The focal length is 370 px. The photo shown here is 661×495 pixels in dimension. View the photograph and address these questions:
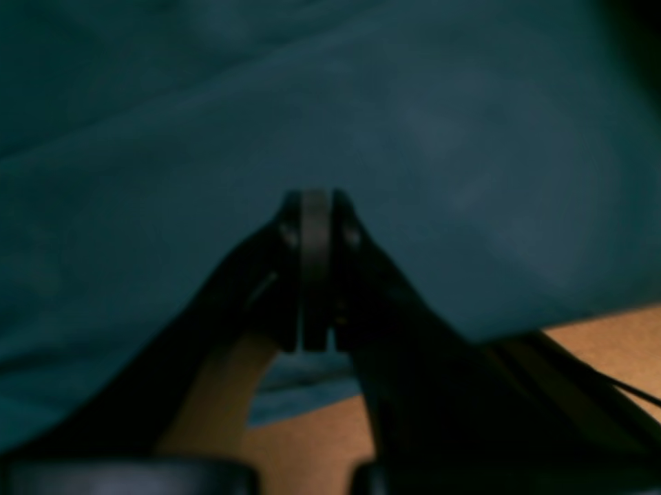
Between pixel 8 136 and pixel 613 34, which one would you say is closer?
pixel 613 34

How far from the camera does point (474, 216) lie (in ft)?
0.56

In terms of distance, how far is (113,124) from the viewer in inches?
7.76

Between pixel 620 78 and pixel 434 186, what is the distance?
0.09m

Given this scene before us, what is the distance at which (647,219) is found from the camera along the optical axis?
161 mm

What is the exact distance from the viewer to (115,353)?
0.22 m

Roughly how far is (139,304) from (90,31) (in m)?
0.15

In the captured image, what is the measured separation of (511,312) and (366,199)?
8.5 centimetres

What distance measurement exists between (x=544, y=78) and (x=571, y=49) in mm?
14

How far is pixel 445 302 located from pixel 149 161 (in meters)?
0.17

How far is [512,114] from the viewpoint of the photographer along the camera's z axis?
165 mm

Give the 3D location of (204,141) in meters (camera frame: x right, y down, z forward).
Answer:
(-0.065, -0.055, 0.190)

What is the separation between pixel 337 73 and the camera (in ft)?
0.57

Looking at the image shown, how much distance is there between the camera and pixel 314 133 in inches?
7.08

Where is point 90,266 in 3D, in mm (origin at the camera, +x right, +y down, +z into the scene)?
(-139, 11, 211)

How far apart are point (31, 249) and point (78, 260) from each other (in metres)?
0.03

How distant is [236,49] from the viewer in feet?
0.59

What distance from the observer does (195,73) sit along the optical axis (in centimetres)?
18.6

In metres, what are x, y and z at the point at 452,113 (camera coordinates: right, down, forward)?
(0.054, -0.059, 0.168)
